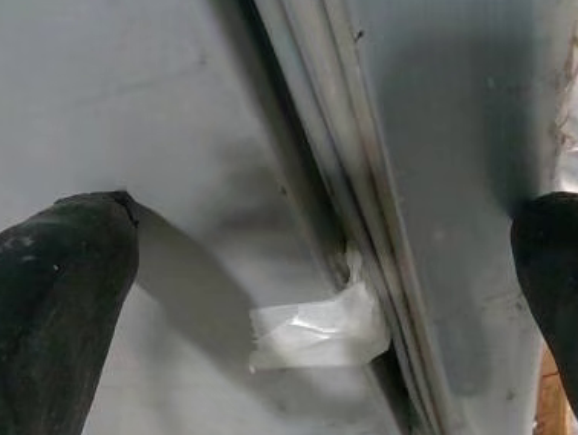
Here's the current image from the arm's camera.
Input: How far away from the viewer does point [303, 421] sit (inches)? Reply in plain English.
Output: About 6.3 inches from the camera.
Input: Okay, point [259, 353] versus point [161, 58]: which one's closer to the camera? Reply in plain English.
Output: Point [161, 58] is closer to the camera.
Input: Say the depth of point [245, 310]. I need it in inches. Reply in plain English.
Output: Close to 4.7 inches.
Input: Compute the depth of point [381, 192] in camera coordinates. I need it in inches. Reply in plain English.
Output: It's about 3.8 inches away.
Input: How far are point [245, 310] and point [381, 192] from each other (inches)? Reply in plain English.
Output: Around 1.6 inches, point to point.
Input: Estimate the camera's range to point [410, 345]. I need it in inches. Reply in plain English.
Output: Around 5.1 inches.
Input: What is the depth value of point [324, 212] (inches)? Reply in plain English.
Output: Looks like 4.0 inches.
